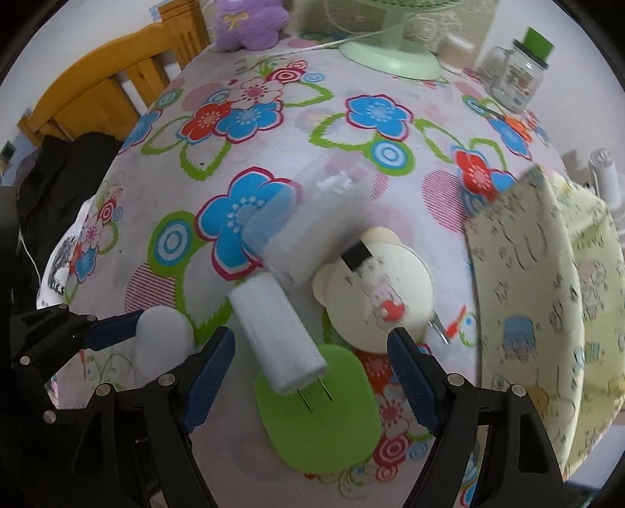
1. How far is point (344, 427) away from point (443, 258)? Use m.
Around 0.142 m, point to point.
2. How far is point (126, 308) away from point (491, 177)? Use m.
Around 0.376 m, point to point.
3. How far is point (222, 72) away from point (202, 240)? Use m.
Around 0.284 m, point to point.
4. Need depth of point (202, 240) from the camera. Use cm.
About 17.3 cm.
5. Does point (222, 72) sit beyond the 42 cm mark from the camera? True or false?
false
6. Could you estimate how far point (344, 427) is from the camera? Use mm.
Close to 128 mm.
